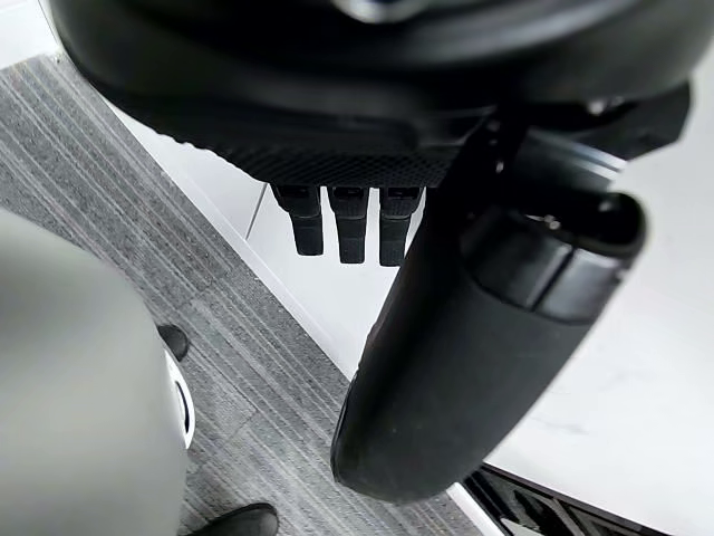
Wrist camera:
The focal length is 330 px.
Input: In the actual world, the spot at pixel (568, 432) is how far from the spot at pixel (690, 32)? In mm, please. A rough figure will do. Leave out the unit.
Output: 270
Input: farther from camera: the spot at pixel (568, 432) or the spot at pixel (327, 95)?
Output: spot at pixel (568, 432)
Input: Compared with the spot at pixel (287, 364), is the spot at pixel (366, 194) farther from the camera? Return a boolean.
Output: False
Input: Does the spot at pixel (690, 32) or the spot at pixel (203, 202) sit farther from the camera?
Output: spot at pixel (203, 202)
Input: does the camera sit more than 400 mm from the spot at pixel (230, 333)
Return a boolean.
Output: True
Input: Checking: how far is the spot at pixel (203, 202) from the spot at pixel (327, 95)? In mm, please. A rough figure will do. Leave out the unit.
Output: 556
